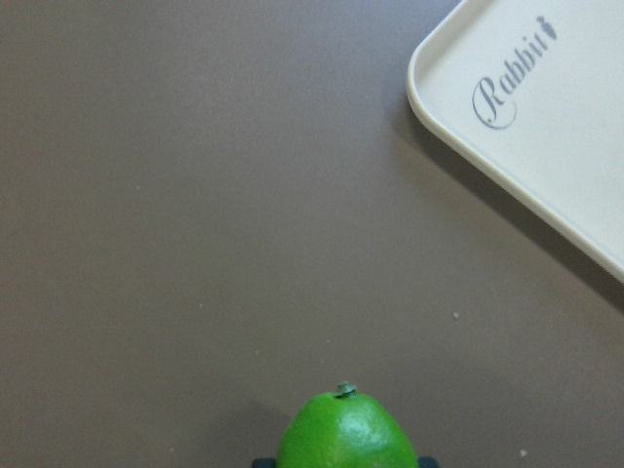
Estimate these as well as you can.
**Question:** Camera-to-point (481, 35) range?
**Answer:** About 26.0 cm

**Question:** Please report the distance between the lens and point (330, 430).
**Answer:** About 14.2 cm

**Question:** Let me know the depth of point (409, 75).
**Answer:** About 23.2 cm

**Question:** Can you tell if point (395, 63) is more than 10 cm away from the camera?
**Answer:** Yes

**Question:** Point (170, 221) is how far from the camera?
**Answer:** About 20.8 cm

**Question:** What's the distance from my viewpoint to point (189, 295)?
**Answer:** About 19.9 cm

**Question:** What's the depth to point (444, 299)?
**Answer:** About 21.1 cm

